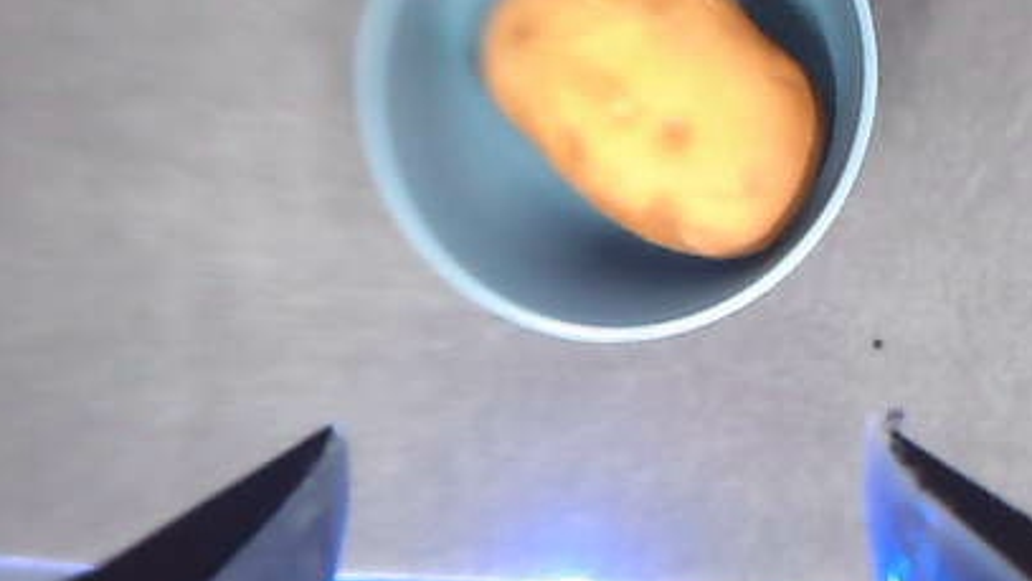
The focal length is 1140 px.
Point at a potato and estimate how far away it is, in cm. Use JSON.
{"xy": [627, 62], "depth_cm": 26.0}
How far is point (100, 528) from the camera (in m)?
0.348
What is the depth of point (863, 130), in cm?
25.4
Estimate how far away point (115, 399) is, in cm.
34.5
